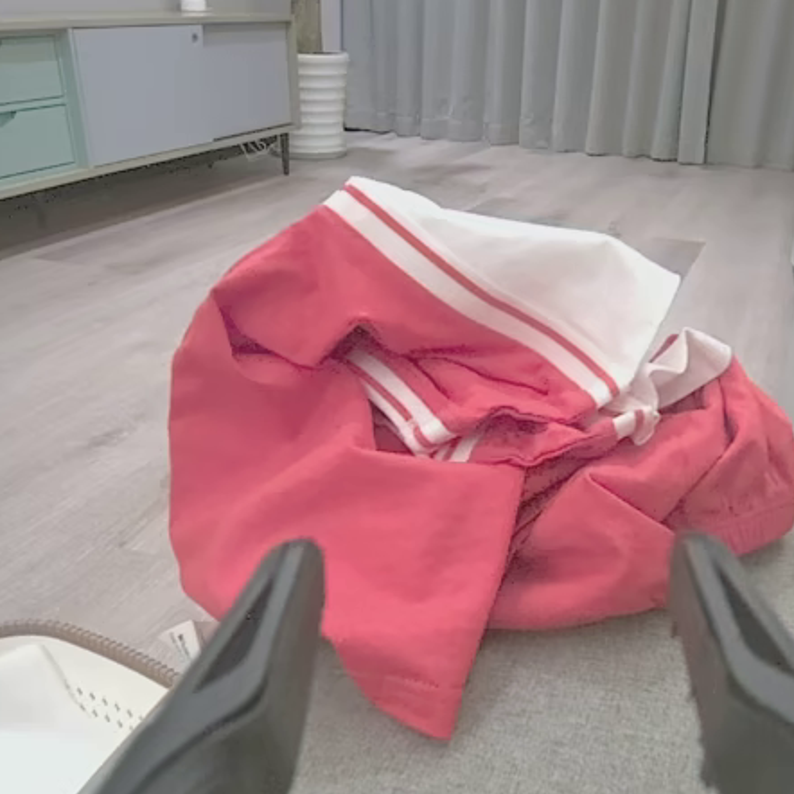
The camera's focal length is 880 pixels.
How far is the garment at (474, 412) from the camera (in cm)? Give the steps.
True size ~ 21.6 cm
Endpoints: (185, 589), (675, 291)
Size in pixels = sqrt((675 - 185)**2 + (589 - 291)**2) = 574 px
Distance from the camera = focal length * true size / size in pixels = 880 * 21.6 / 574 = 33.1 cm
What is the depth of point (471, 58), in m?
3.813
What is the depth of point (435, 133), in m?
4.005
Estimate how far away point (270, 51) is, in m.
2.860
